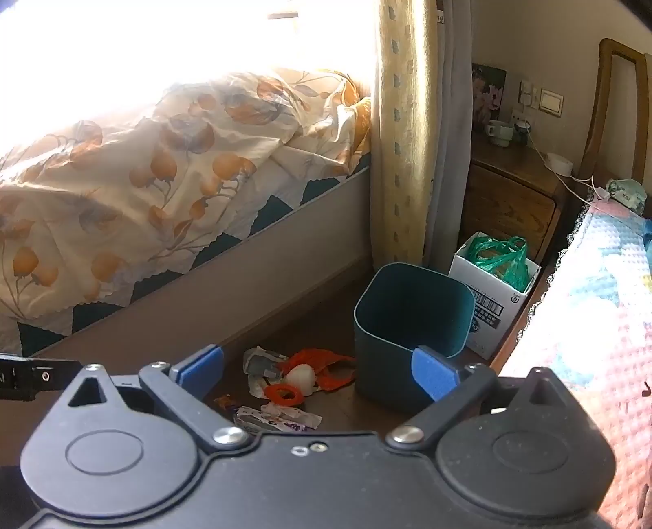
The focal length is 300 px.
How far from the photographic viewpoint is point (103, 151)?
14.11 inches

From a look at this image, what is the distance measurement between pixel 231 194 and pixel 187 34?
64.5 cm

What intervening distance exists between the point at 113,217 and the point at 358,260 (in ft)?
2.455

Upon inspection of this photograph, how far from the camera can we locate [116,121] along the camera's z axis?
14.56 inches

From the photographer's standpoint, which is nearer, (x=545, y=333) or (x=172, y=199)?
(x=545, y=333)

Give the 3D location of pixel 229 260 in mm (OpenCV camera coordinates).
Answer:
(-211, -36, 654)

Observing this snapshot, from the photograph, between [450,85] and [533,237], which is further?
[533,237]

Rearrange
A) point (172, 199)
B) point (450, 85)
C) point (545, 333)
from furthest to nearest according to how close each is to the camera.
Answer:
point (450, 85) > point (172, 199) > point (545, 333)

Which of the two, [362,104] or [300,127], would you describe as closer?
[300,127]

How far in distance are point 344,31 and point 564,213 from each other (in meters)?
0.777

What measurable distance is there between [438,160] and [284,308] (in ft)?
1.906

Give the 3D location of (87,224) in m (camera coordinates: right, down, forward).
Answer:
(-0.383, -0.085, 0.371)

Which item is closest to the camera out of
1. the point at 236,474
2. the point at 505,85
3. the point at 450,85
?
the point at 236,474

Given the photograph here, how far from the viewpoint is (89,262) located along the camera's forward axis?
387 millimetres

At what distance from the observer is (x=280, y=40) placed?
0.829 meters

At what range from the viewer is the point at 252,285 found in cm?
74.0

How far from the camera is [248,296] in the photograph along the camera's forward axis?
29.57 inches

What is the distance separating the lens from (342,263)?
94.5 centimetres

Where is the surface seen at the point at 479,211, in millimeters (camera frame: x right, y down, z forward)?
(431, -180, 739)

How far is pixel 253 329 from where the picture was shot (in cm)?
81.7

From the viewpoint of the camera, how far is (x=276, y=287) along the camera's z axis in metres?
0.807

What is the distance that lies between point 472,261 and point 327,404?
1.667 ft

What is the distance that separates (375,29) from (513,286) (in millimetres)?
670
